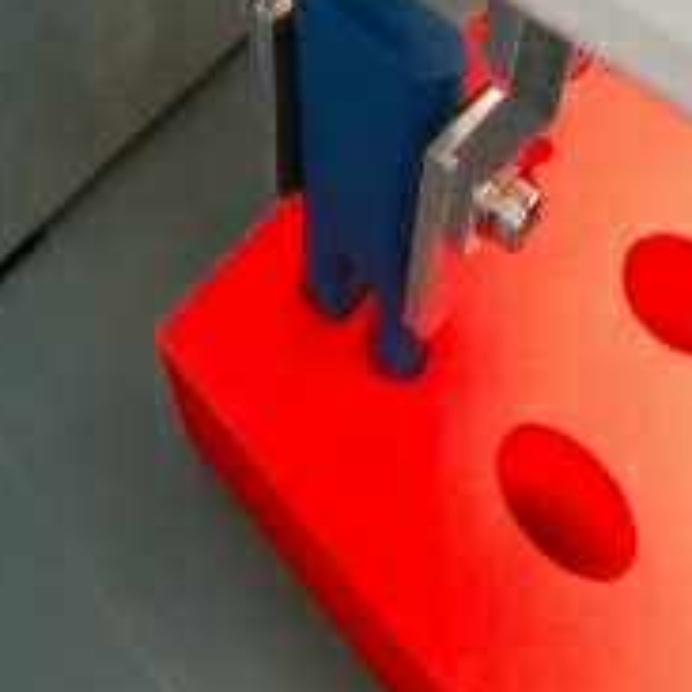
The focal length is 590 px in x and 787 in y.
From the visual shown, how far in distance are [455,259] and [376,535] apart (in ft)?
0.19

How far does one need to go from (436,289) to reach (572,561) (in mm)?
88

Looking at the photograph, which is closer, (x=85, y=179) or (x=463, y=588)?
(x=463, y=588)

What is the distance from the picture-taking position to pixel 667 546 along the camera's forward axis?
14.7cm

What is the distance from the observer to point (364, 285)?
0.17 meters

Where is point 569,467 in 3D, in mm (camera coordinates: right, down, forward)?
(61, 25, 164)

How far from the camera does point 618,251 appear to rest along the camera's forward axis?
186 millimetres

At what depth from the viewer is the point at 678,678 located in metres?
0.13

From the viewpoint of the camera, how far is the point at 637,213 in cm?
19.4

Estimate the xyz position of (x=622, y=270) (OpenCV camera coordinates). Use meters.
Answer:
(0.085, -0.017, 0.184)

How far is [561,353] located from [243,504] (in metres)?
0.11

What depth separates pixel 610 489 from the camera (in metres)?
0.15

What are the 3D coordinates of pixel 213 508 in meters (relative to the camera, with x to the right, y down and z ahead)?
(-0.045, 0.042, 0.201)

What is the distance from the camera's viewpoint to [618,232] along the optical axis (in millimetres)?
190

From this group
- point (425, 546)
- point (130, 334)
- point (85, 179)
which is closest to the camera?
point (425, 546)

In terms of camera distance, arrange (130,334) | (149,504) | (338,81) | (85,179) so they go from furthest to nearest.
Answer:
(85,179) > (130,334) > (149,504) > (338,81)

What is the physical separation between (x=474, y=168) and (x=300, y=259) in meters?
0.09

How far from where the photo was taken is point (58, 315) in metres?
0.23

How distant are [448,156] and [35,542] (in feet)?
0.55

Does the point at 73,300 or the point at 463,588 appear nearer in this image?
the point at 463,588

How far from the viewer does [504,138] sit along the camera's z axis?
0.352 ft

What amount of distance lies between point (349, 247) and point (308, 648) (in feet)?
0.32

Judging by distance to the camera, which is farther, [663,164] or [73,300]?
[73,300]
